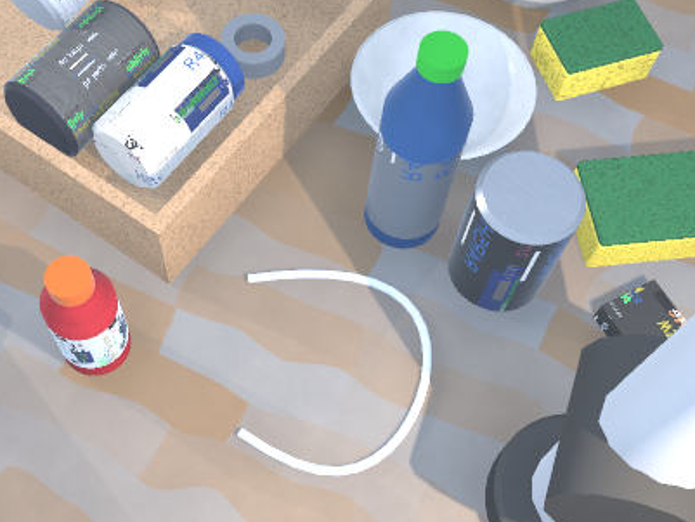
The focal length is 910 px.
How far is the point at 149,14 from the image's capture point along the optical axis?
0.807 meters

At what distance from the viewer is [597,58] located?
2.524 feet

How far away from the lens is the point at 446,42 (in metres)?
0.567

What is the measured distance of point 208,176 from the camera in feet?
2.119

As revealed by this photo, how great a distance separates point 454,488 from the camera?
62.8cm

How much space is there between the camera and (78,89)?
0.681 metres

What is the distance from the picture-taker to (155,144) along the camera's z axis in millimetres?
674

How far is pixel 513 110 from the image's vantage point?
0.765m

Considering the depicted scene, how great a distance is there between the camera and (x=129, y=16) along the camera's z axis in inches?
27.97
